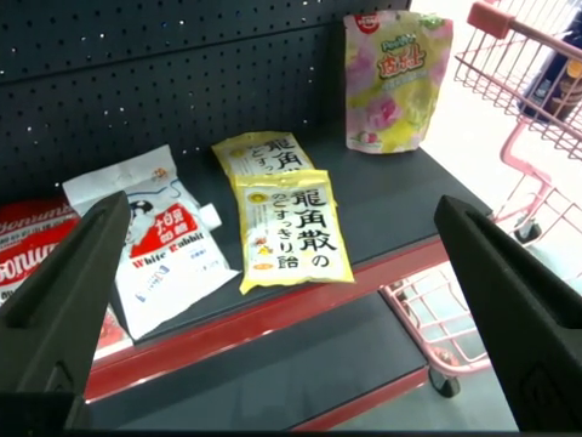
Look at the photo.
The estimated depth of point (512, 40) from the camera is 55 cm.
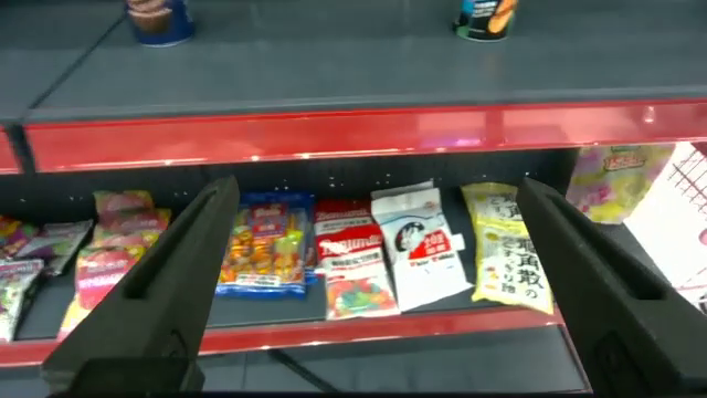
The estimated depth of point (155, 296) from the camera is 8 cm.
